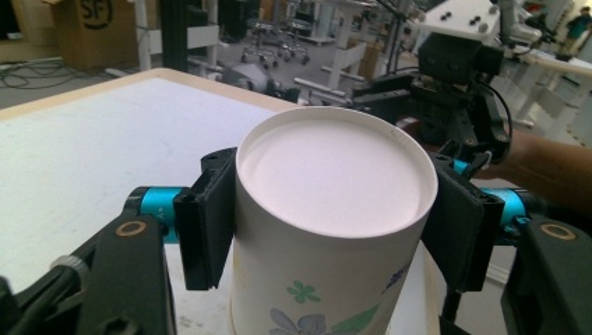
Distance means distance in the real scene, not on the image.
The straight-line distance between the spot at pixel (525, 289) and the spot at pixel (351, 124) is 0.059 meters.
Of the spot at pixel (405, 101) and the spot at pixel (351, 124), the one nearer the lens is the spot at pixel (351, 124).
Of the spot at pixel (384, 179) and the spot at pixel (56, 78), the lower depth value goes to the spot at pixel (384, 179).
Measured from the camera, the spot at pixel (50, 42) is 2.283 meters away.
